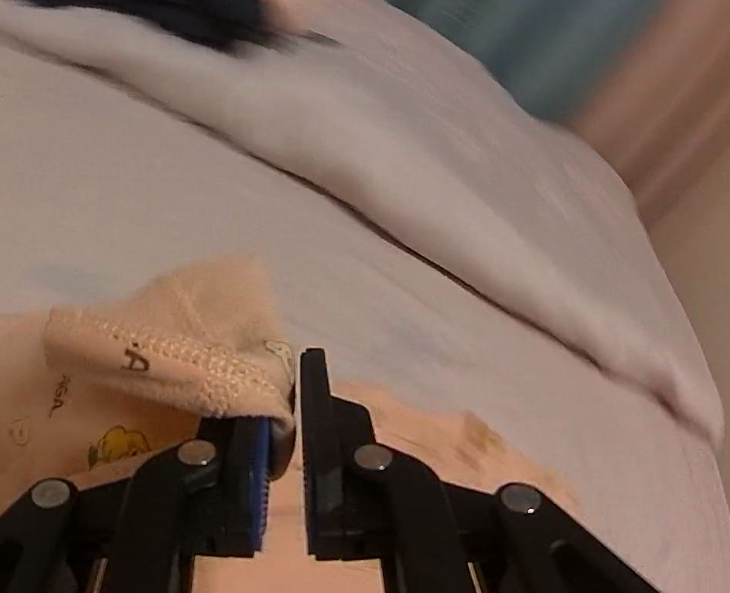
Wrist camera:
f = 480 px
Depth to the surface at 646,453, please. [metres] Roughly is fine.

0.62

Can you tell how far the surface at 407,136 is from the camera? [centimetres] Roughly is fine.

49

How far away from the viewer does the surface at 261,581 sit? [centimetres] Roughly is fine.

24

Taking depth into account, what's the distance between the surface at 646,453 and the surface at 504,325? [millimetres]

370

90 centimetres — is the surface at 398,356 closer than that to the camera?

yep

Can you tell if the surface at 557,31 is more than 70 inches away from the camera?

nope

